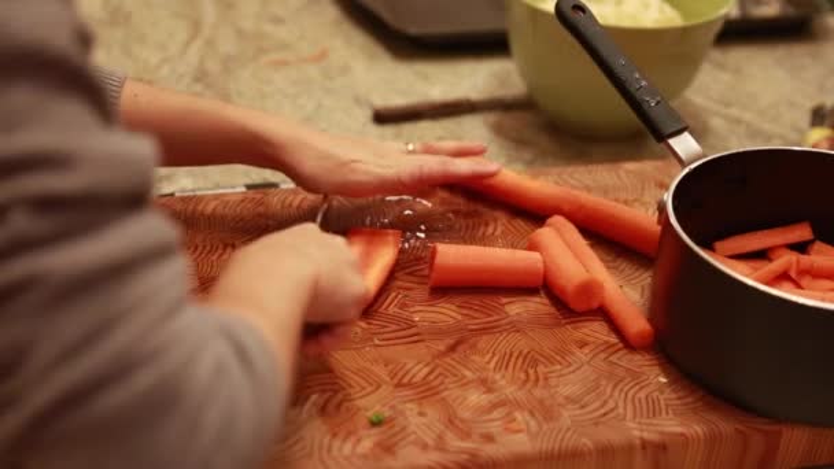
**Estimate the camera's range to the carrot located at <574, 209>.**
Around 1.135 m.

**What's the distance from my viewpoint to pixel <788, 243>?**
Around 1.070 m.

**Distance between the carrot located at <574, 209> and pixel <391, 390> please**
Approximately 0.242 m.

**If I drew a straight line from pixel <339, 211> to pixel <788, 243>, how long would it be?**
About 0.334 m.

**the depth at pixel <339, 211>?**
It's roughly 1.130 m from the lens.

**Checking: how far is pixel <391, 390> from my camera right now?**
0.978 m.

